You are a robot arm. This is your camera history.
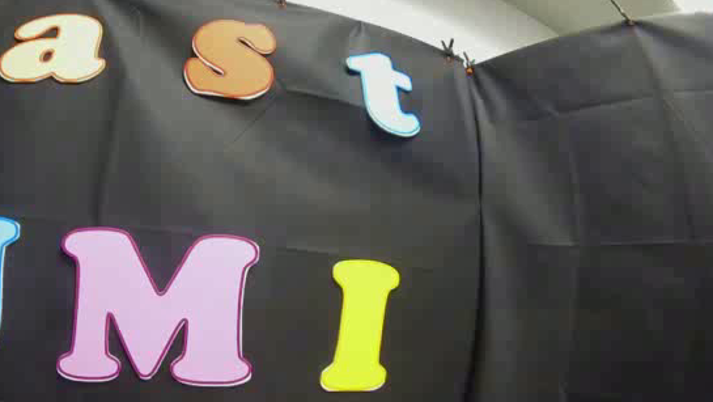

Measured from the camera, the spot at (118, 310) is 649 millimeters away.
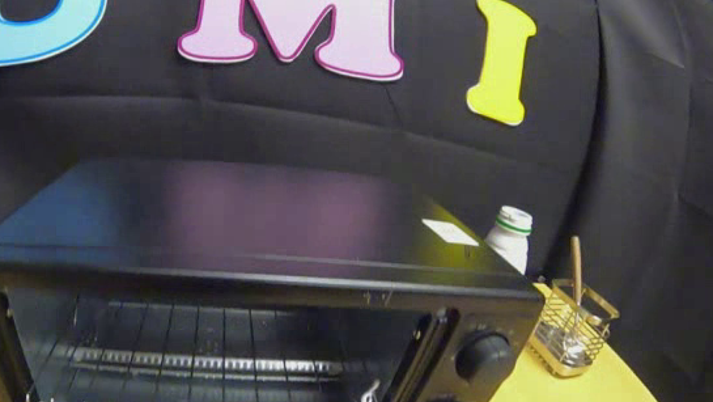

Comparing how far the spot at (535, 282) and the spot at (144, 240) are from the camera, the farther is the spot at (535, 282).
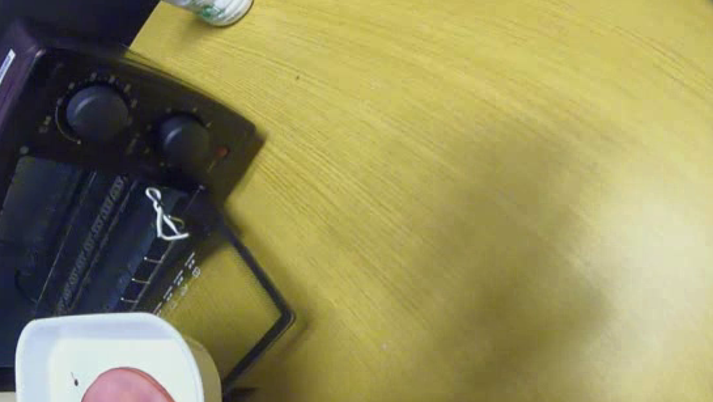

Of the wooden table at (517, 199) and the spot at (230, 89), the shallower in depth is the wooden table at (517, 199).
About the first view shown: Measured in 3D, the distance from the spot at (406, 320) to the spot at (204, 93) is 722 millimeters.
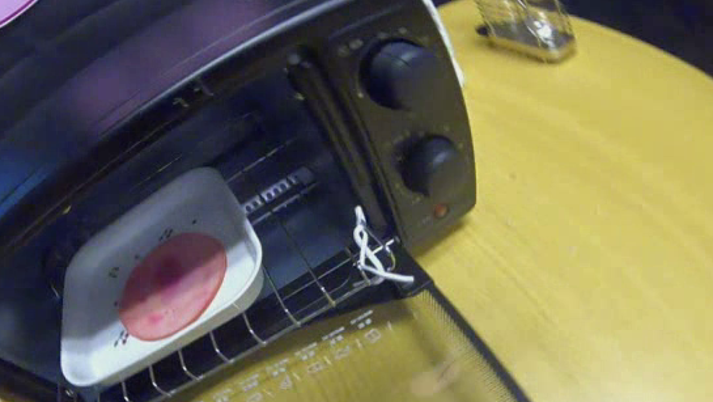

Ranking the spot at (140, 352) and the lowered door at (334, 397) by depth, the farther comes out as the lowered door at (334, 397).
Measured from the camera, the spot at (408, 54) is 183 millimeters away.
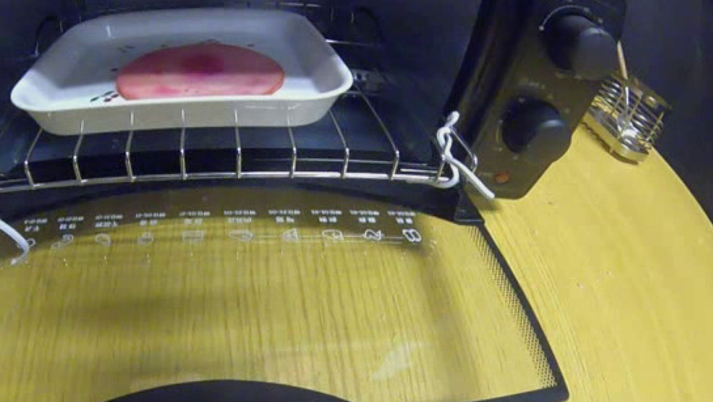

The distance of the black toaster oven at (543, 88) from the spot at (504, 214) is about 118 millimeters.
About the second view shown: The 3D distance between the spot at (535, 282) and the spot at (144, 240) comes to 1070 millimeters.
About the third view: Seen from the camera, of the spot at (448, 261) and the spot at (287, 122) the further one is the spot at (287, 122).
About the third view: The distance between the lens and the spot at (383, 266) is 268 millimeters.
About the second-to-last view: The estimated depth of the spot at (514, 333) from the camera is 241 millimeters.
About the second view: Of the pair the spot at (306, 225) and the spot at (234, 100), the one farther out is the spot at (234, 100).
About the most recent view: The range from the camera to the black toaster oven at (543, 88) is 196 millimeters.
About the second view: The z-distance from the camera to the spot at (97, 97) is 560 millimeters.
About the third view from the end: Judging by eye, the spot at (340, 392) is 256 millimeters from the camera.
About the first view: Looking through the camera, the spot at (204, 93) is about 879 millimeters away.
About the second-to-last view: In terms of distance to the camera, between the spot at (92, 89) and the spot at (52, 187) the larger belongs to the spot at (92, 89).
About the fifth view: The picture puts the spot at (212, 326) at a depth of 174 millimeters.
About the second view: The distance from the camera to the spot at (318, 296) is 193 millimeters.
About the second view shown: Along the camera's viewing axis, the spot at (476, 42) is 779 millimeters out.
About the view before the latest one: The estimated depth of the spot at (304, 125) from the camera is 222 millimeters.
